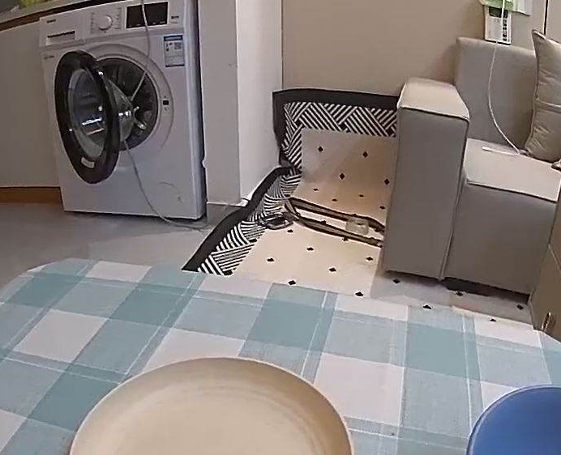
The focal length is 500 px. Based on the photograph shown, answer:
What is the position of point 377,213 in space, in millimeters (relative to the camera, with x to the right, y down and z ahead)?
(370, -64, 1905)

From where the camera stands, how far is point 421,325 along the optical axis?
485 mm

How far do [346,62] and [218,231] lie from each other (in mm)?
903

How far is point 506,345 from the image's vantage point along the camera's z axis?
0.459m

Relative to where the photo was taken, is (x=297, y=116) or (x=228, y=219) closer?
(x=228, y=219)

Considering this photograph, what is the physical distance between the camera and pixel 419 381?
40.7 cm

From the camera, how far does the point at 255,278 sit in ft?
4.756

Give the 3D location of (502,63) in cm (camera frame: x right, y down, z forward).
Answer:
(79.7, -65.1, 164.0)

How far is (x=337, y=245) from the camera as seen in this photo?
1.649 metres

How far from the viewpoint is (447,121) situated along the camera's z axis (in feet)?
3.948

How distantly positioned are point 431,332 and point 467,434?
0.135m

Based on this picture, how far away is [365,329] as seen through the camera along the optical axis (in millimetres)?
474

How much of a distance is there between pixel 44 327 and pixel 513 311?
50.23 inches

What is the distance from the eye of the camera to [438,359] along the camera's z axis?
1.430 feet

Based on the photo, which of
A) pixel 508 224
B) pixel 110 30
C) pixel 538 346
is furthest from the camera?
pixel 110 30

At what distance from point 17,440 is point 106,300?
207 millimetres

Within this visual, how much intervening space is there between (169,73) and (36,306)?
4.051ft

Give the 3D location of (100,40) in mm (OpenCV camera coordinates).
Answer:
(-586, -682, 1566)

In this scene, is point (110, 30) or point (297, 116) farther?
point (297, 116)

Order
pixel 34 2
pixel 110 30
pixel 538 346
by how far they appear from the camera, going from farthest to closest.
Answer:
pixel 34 2, pixel 110 30, pixel 538 346

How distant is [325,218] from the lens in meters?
1.847

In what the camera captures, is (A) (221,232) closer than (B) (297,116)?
Yes

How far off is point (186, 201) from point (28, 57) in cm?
92.6
